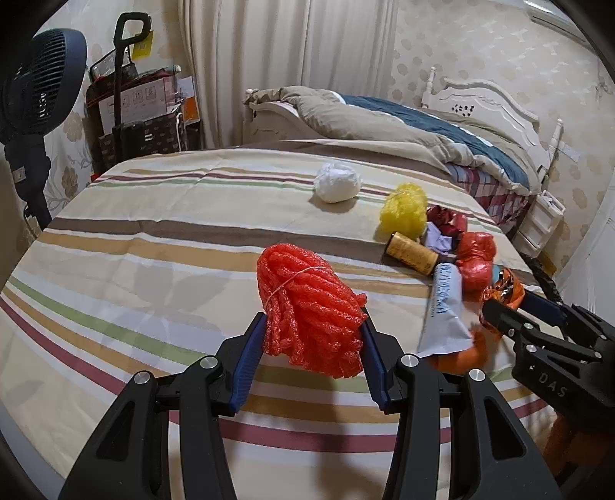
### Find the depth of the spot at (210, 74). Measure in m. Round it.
The spot at (210, 74) sits about 1.25 m away.

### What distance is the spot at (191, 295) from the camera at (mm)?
Around 168 mm.

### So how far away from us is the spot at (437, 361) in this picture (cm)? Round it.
Estimated at 14 cm.

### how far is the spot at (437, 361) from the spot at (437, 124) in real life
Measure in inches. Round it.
approx 62 in

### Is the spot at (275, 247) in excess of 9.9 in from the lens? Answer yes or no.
No.

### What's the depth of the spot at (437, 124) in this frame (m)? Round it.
Close to 1.16 m.

